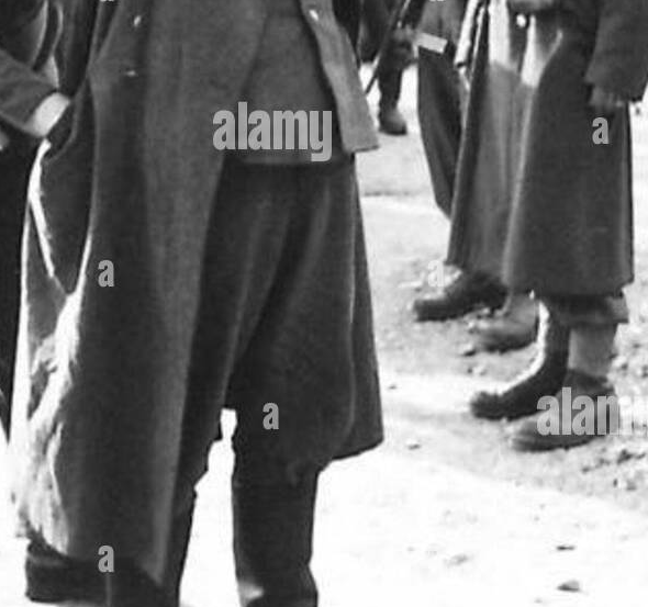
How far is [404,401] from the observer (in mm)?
6141

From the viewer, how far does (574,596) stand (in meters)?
4.62

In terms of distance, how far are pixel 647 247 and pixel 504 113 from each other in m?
2.32

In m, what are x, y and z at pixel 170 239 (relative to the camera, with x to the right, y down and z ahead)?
(-0.27, -0.11, 3.60)

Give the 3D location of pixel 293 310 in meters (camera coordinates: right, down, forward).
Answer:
(-0.06, 0.01, 3.77)

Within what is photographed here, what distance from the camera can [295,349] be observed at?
3.78m

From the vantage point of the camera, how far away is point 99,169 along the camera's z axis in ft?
11.8

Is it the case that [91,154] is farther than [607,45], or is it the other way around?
[607,45]

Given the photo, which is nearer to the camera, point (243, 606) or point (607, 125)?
point (243, 606)

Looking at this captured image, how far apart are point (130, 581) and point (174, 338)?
513mm

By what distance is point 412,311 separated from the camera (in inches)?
279

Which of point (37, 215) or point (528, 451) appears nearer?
point (37, 215)

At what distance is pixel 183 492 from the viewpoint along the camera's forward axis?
381 centimetres

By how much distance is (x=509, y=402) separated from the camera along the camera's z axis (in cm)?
589

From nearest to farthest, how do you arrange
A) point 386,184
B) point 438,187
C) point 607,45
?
point 607,45 < point 438,187 < point 386,184

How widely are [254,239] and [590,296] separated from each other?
218 cm

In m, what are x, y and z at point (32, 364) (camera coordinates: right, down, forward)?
(-0.54, 0.11, 3.81)

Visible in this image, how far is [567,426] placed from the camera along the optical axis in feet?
18.7

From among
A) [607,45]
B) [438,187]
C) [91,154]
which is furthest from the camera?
[438,187]

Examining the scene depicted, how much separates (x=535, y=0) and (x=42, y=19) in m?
1.75

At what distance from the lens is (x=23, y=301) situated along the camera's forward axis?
12.6ft

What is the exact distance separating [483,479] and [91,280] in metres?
2.07

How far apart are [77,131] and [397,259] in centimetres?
429
